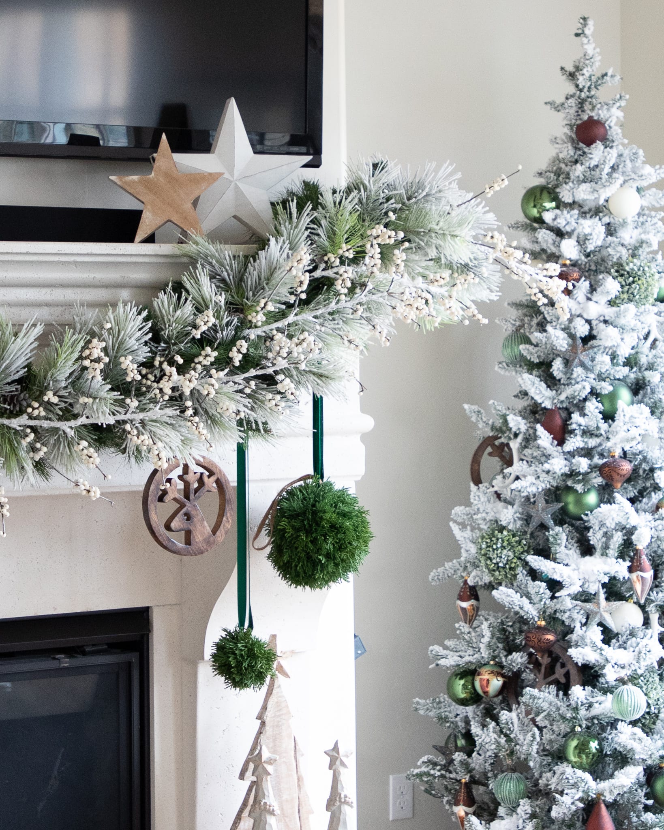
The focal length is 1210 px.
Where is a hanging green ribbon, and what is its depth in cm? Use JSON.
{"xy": [243, 536], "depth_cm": 235.7}
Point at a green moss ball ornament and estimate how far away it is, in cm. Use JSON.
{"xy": [318, 534], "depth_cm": 218.4}
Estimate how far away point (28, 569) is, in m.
2.575
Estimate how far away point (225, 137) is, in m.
2.242
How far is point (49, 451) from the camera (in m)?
2.052
